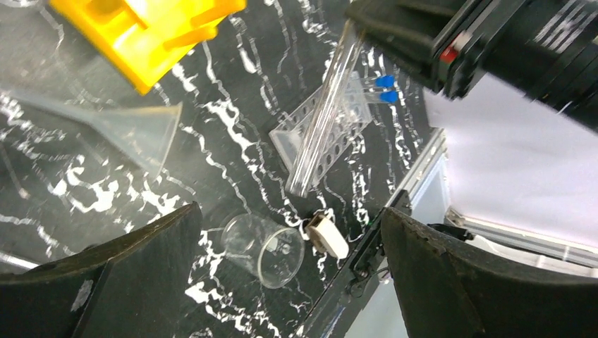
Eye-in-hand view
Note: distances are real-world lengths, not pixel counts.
- How much is the distance from point (565, 32) to point (199, 68)?
- 10.1 inches
- How far from the camera would you say point (173, 216) is?
- 4.8 inches
- Depth to point (206, 165), please.
- 11.5 inches
- How much distance lies between point (438, 286) and point (27, 221), point to point?
- 9.9 inches
